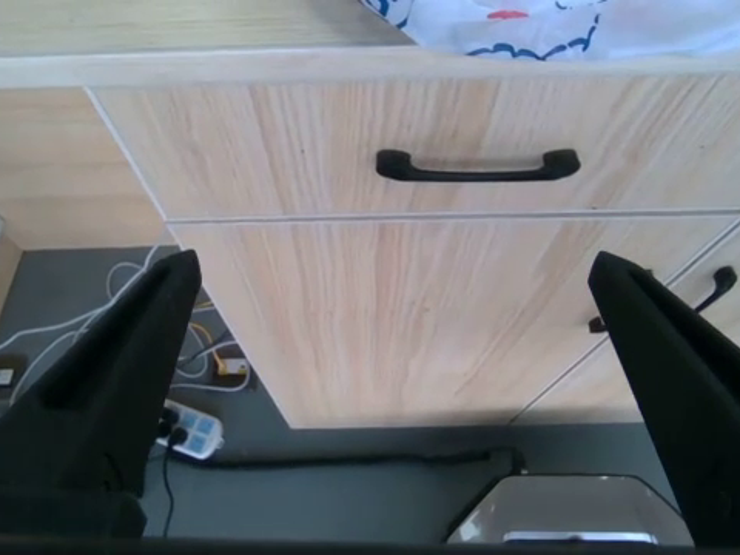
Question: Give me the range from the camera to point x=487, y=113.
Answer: The depth is 292 mm.

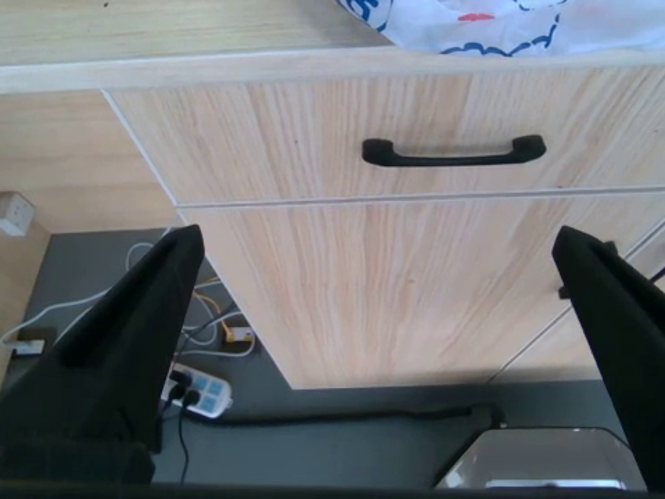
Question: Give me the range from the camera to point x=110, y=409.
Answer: The depth is 78 mm.

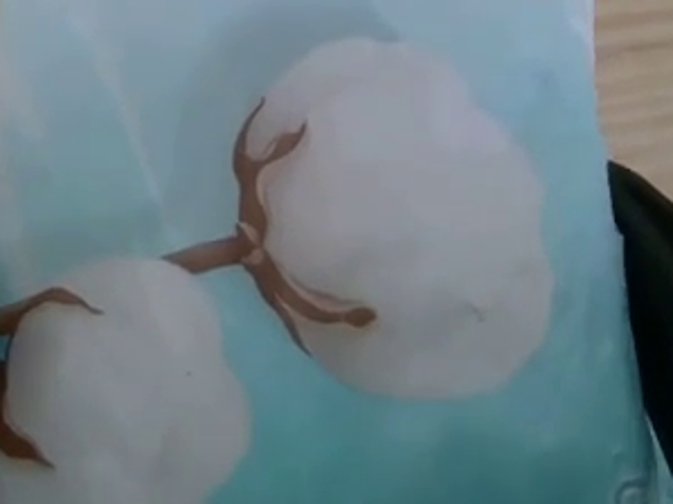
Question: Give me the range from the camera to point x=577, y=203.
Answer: The depth is 103 mm.

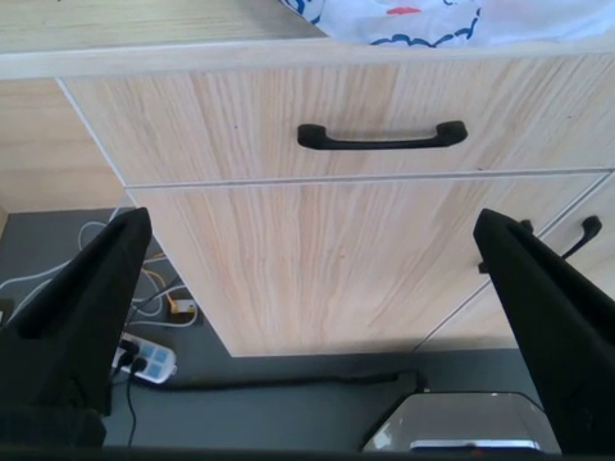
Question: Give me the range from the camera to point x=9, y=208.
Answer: The depth is 1121 mm.

